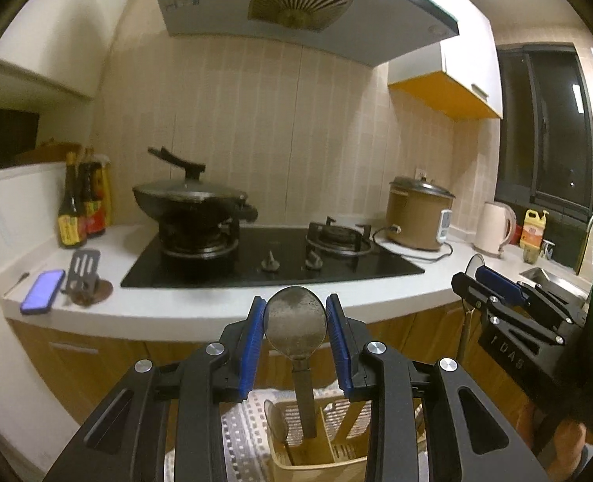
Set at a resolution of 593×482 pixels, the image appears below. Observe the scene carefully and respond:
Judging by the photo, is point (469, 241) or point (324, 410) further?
point (469, 241)

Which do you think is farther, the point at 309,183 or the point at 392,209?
the point at 309,183

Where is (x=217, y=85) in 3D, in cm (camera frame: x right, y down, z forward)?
(-29.0, -56.9, 71.2)

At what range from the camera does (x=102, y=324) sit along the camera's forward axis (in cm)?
28.3

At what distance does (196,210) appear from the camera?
1.553 feet

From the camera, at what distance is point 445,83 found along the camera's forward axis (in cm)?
67.5

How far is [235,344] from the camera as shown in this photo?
87mm

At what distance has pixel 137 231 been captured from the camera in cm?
68.3

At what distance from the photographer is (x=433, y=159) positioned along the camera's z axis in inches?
43.32

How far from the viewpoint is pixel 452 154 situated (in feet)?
3.718

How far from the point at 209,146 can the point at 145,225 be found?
0.368 m

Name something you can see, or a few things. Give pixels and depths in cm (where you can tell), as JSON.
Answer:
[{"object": "dull grey metal spoon", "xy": [296, 327], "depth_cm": 11.3}, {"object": "white kitchen tabletop", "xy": [227, 305], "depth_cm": 37.5}, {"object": "woven striped mat", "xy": [242, 434], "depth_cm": 24.7}, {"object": "beige slotted plastic utensil basket", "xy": [329, 452]}]

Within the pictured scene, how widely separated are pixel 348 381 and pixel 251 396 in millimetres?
332

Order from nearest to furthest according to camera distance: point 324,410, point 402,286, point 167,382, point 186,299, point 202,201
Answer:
point 167,382 → point 324,410 → point 186,299 → point 202,201 → point 402,286

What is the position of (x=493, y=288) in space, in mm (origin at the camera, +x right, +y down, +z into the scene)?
(170, 40, 153)

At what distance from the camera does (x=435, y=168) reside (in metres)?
1.121

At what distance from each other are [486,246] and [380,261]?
66.5cm

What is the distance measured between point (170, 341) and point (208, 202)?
270 mm
